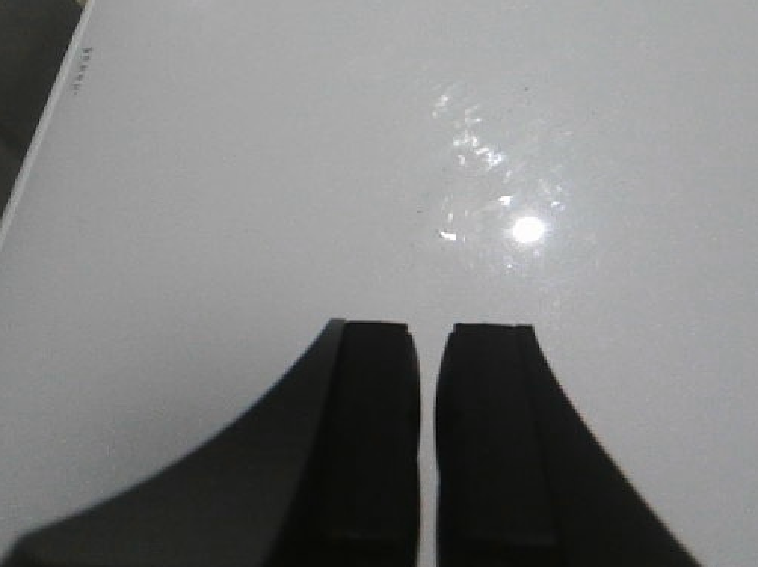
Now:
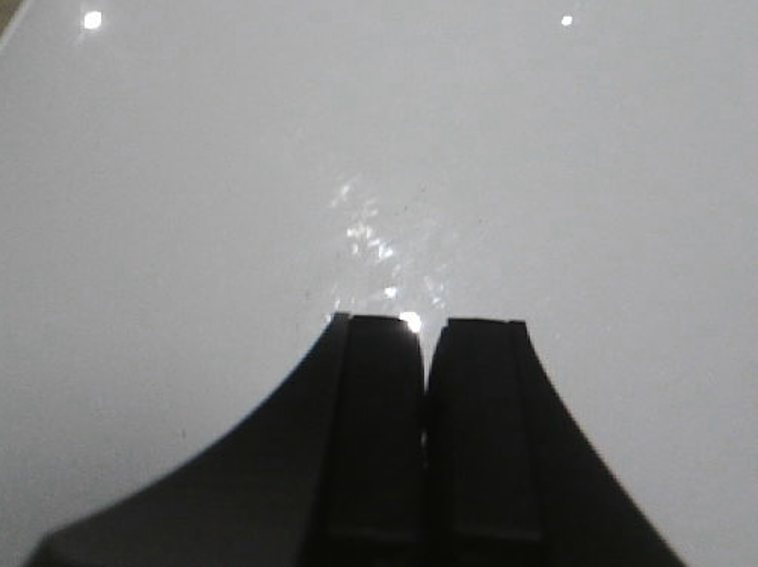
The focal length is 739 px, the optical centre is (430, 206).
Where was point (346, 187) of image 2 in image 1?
[445, 97]
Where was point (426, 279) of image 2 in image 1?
[541, 182]
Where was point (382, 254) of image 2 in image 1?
[491, 161]
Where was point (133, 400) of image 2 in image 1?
[263, 334]
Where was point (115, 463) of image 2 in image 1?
[255, 396]
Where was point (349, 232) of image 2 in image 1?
[455, 143]
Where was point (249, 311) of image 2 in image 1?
[363, 236]
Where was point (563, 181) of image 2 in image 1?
[683, 57]
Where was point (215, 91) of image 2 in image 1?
[299, 18]
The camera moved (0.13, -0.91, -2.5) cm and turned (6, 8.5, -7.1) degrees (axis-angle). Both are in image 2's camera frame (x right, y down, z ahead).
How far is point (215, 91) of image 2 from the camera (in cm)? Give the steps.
Match in image 1: (299, 18)
Lens distortion: small
Corrected for the turn = (299, 18) rotated by (-6, -8.5, 7.1) degrees = (207, 72)
Shift in y = 72 - 91 = -19 px
Pixels from centre = 72 - 206 = -134 px
Depth = (focal length · move down - pixels from centre · move ahead) / shift = (739 · (-0.91) - (-134) · (-2.5)) / (-19) = (-672.49 - 335) / (-19) = -1007.49 / (-19) = 53.0 cm
